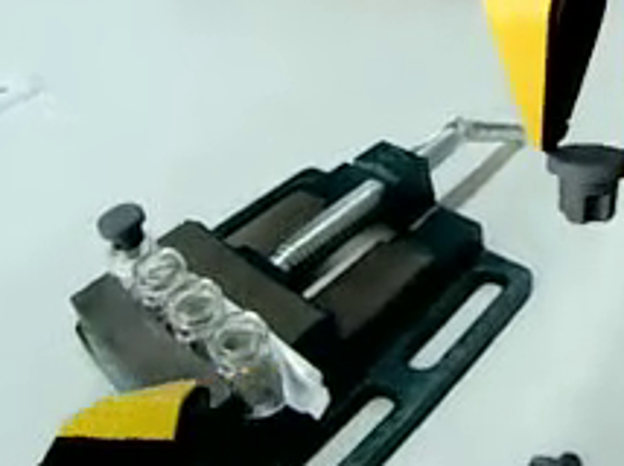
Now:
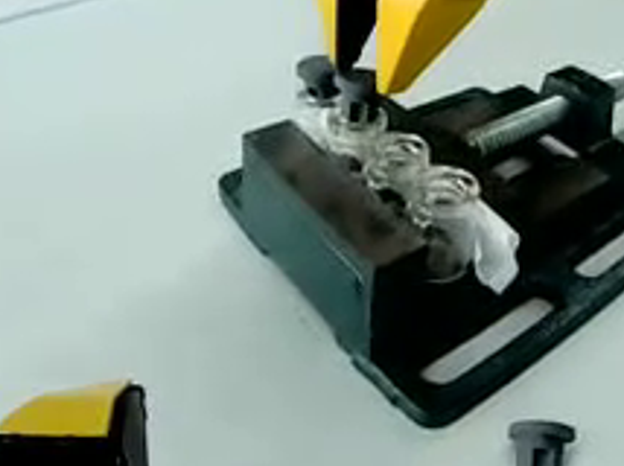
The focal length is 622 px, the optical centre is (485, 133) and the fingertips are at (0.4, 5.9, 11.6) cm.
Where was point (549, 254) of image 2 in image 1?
[379, 354]
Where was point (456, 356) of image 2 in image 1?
out of view
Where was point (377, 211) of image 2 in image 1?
[189, 364]
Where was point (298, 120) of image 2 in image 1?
[115, 272]
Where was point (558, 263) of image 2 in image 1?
[390, 361]
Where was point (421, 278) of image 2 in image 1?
[245, 415]
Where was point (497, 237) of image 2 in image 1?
[298, 371]
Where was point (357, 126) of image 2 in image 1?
[157, 278]
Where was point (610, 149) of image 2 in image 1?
[435, 221]
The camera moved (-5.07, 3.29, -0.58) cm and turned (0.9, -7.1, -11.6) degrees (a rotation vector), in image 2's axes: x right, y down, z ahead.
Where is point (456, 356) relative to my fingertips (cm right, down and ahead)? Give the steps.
In image 1: out of view, so can't triangulate
Depth by eye ≈ 18.8 cm
Right of the camera ≈ -0.9 cm
Down from the camera ≈ 7.1 cm
Offset = (right, down, depth) - fingertips = (-0.9, 7.1, 18.8) - (0.4, 5.9, 11.6) = (-1.3, 1.2, 7.2) cm
Is that point where the fingertips would close? no
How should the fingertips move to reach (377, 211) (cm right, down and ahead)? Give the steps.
In image 1: (189, 364)
Lens distortion: too large to triangulate
Depth by eye ≈ 17.8 cm
Right of the camera = (x - centre x) × depth / focal length = (377 - 485) × 17.8 / 622 = -3.1 cm
Down from the camera = (y - centre y) × depth / focal length = (211 - 133) × 17.8 / 622 = 2.2 cm
Offset = (right, down, depth) - fingertips = (-3.1, 2.2, 17.8) - (0.4, 5.9, 11.6) = (-3.5, -3.7, 6.2) cm
Is that point where the fingertips would close? no
